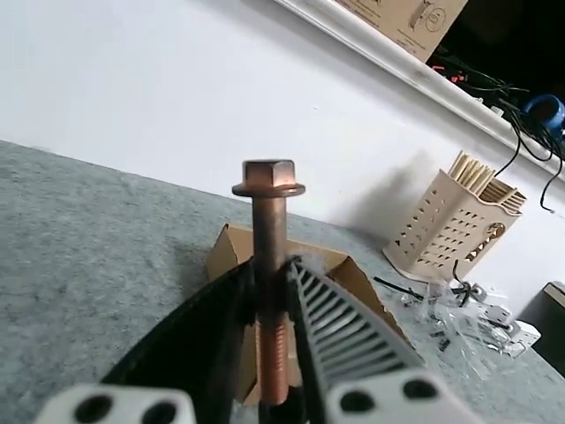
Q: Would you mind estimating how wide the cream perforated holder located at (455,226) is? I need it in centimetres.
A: 19.1 centimetres.
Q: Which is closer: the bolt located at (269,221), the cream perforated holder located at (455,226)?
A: The bolt.
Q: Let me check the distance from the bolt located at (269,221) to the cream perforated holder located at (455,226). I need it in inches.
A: 20.7 inches.
